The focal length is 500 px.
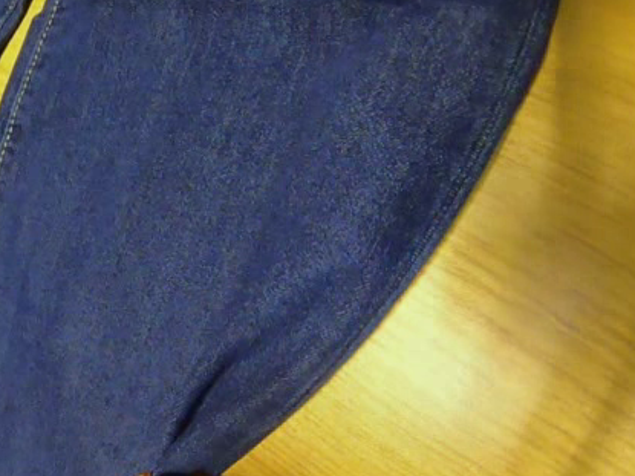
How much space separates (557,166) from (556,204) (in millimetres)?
10

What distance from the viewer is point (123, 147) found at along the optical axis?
15.9 centimetres

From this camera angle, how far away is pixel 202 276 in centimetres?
13.8

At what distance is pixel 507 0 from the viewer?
107mm

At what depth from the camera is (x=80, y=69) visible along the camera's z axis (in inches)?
6.89

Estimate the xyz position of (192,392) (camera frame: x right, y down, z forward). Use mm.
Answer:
(-35, 51, 131)

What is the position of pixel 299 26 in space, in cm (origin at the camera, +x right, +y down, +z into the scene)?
(-0.2, -7.3, 13.7)

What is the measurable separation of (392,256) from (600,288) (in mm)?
51

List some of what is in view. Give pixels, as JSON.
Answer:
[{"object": "wooden table", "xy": [617, 247]}]

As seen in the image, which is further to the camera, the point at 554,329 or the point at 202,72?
the point at 202,72

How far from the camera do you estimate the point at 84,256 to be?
6.19 inches

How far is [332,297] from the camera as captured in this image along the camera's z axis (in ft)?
0.392

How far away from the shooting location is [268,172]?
0.135 metres

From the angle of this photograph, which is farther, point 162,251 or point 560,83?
point 162,251

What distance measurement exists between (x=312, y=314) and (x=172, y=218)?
58 mm

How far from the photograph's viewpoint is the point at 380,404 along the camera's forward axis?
0.113 m

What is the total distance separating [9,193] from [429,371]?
18.5 cm
